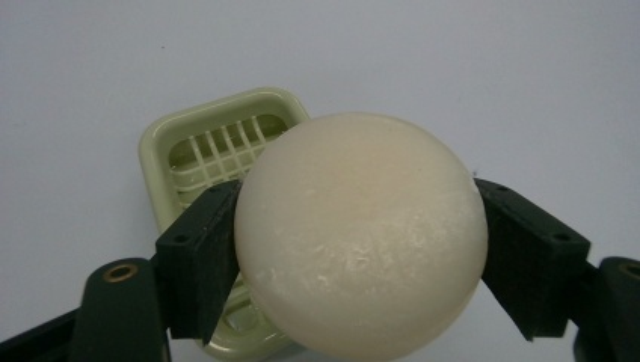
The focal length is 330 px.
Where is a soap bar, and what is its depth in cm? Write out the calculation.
Location: (361, 222)
Opposite edges: (236, 236), (486, 236)
Size in pixels = 486 − 236 = 250 px
Actual size ≈ 5.3 cm
Distance from the camera = focal length × actual size / size in pixels = 330 × 5.3 / 250 = 7.0 cm
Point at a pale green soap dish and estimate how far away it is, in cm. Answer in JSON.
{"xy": [203, 144], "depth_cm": 17.7}
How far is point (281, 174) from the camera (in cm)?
7.1
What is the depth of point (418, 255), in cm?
6.3
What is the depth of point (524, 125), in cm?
22.5
